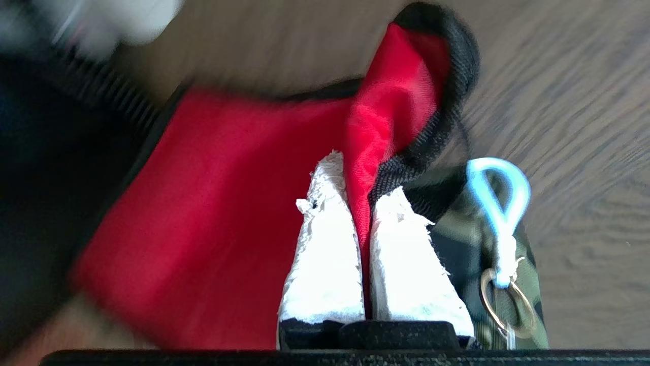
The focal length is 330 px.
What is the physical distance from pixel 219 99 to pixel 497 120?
0.745 feet

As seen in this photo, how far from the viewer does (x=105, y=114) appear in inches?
11.18

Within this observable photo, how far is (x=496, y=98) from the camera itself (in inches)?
8.77

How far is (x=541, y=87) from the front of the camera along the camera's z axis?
0.21m

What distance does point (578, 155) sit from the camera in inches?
8.83

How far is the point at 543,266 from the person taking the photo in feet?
0.93

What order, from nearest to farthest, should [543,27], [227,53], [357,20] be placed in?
[543,27] → [357,20] → [227,53]

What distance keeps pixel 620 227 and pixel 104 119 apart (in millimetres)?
423

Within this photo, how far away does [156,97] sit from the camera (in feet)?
1.03

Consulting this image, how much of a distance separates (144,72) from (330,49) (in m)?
0.19

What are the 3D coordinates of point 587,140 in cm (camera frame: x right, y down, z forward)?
(17.5, -3.2, 21.7)

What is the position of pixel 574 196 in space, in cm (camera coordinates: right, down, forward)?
(18.4, 0.7, 24.1)

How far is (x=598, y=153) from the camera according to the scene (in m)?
0.22

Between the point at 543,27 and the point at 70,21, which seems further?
the point at 70,21

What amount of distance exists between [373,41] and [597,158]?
0.17 metres

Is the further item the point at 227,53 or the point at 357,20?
the point at 227,53

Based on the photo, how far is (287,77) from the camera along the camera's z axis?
26.8cm

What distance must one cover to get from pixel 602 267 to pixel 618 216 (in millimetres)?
52

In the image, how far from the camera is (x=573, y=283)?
283 mm

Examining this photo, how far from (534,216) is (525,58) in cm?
12.6

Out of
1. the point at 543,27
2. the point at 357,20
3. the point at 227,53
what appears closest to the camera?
the point at 543,27

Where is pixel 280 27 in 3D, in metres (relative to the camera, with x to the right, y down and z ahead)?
(-0.034, -0.121, 0.247)

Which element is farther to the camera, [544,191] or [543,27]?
[544,191]
